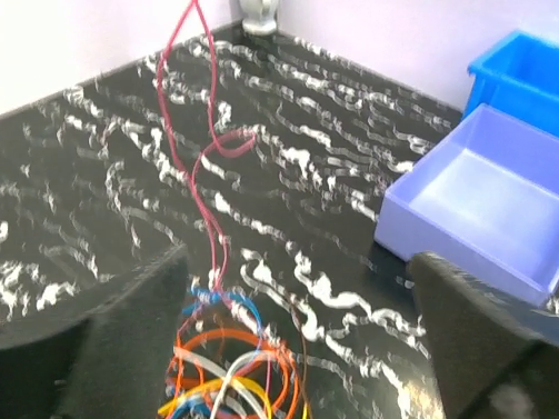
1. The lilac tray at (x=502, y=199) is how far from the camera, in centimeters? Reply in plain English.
It's 52.8 centimeters away.
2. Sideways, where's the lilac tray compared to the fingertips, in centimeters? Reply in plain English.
23.8 centimeters right to line up with the lilac tray.
